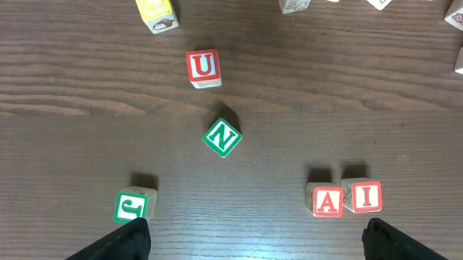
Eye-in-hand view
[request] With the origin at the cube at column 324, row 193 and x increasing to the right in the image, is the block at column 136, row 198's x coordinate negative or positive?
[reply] Negative
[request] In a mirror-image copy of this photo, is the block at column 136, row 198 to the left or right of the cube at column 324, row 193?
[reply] Right
